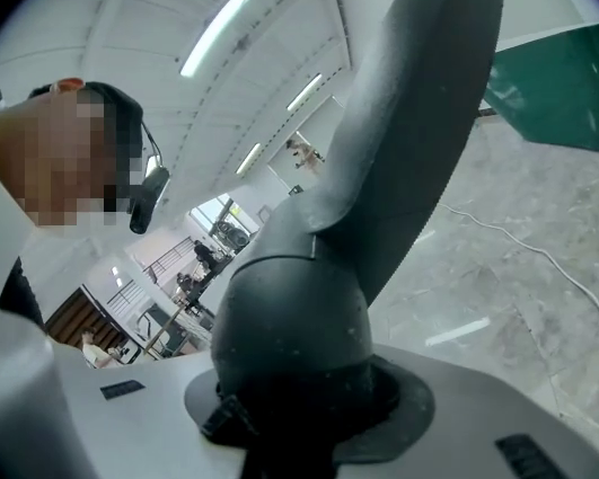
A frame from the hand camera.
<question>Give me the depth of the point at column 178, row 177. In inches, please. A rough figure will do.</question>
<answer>It's 136 inches away.</answer>
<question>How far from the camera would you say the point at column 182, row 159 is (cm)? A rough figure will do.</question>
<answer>Roughly 311 centimetres.</answer>
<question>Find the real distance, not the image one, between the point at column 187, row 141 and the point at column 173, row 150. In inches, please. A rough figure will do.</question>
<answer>Somewhere around 13 inches.</answer>
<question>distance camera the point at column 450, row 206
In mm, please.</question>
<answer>Maybe 736 millimetres.</answer>
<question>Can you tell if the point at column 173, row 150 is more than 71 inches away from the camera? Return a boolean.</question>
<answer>true</answer>
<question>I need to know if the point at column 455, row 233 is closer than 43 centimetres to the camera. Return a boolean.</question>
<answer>false</answer>
